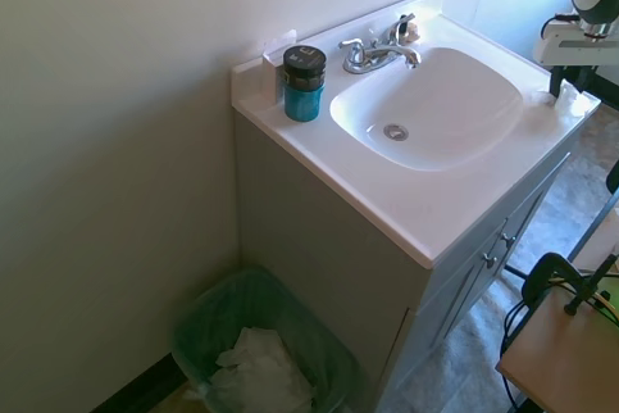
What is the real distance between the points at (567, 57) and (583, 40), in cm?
4.1
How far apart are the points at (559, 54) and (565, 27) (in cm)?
5.1
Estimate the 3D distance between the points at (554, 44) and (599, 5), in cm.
16.7
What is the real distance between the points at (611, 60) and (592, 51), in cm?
5.4
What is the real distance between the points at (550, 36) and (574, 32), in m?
0.047
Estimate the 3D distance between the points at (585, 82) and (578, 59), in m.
0.070
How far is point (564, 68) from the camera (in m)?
0.976
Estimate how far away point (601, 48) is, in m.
0.956
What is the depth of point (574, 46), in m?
0.943
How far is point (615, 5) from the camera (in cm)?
75.3
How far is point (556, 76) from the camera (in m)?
0.989
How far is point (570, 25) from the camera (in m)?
0.927
